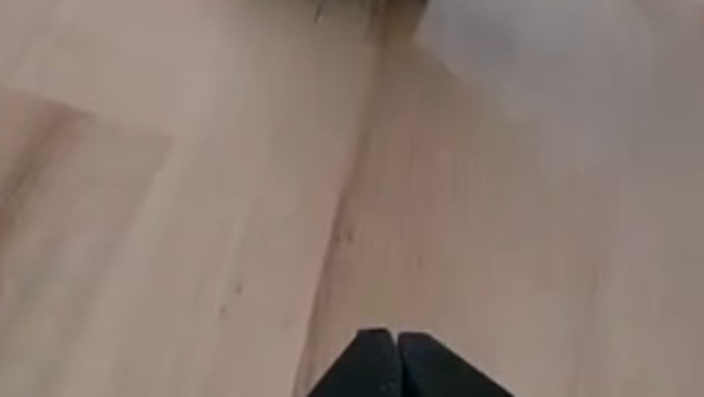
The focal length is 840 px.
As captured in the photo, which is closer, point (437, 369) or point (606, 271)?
point (437, 369)

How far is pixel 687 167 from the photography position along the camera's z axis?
0.274m

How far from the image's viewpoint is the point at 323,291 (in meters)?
0.204

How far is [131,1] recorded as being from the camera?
0.252 m

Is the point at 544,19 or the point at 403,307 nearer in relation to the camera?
the point at 403,307

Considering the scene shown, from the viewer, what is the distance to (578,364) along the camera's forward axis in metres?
0.212

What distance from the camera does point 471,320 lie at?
212mm

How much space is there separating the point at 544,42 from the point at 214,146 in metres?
0.131

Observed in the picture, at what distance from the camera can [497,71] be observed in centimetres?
27.9

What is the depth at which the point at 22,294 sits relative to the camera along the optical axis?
18.2 centimetres

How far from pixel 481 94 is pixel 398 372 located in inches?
7.45

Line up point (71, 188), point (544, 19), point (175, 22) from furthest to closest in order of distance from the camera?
point (544, 19) > point (175, 22) > point (71, 188)

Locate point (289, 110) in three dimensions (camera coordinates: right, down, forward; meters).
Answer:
(-0.018, -0.025, 0.241)

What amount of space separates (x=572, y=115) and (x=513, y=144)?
30 mm

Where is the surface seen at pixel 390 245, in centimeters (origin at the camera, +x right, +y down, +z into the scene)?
(1.0, 1.2, 22.0)

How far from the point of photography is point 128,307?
0.615 feet

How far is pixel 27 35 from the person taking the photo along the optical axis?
0.232m

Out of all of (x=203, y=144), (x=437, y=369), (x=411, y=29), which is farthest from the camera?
(x=411, y=29)

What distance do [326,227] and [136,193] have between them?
0.160 ft

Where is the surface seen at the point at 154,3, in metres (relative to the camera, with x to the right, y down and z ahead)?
(-0.060, -0.059, 0.254)

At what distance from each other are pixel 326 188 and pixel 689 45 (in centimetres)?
17.1

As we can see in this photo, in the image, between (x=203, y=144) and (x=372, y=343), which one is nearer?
(x=372, y=343)

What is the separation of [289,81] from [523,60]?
85mm
